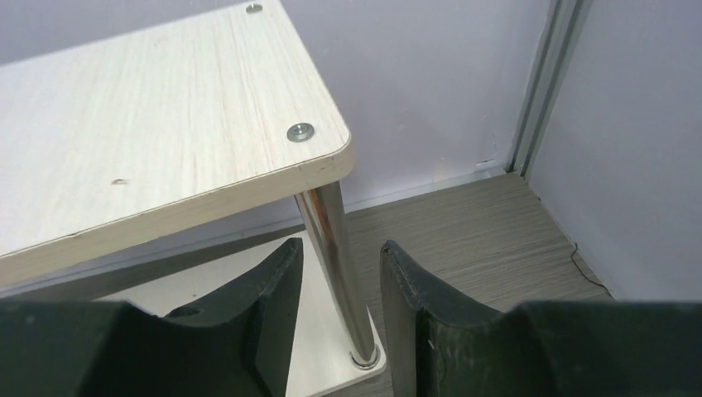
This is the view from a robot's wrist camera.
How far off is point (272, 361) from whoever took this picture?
89 millimeters or so.
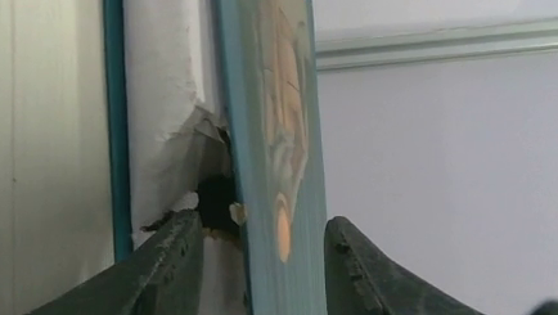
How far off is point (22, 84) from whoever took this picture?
115 millimeters or so.
